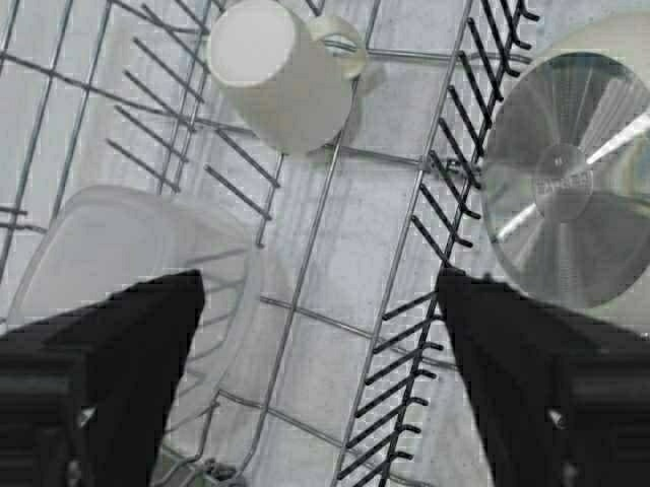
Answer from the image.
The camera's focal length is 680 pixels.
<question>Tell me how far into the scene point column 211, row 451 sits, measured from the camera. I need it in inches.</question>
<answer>It's 21.1 inches away.</answer>
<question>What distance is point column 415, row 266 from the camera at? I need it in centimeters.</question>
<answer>That's 46.6 centimeters.</answer>
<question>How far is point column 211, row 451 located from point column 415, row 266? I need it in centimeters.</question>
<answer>My estimate is 22.4 centimeters.</answer>
